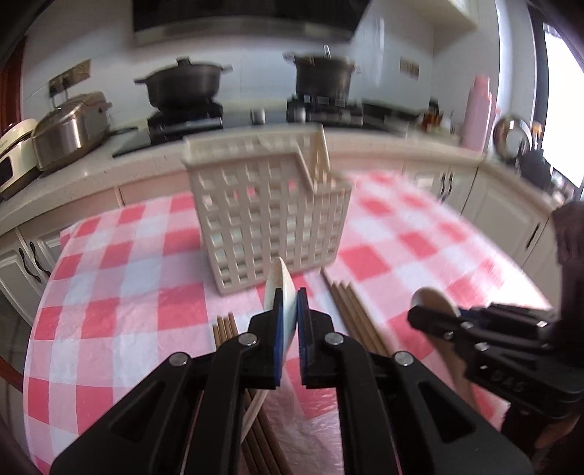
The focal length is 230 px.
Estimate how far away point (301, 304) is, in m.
0.11
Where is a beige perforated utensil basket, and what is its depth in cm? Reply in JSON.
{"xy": [268, 193], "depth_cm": 17.4}
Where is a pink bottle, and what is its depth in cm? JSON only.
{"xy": [471, 142], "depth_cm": 72.0}
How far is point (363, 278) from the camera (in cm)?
25.5
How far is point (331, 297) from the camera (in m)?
0.23
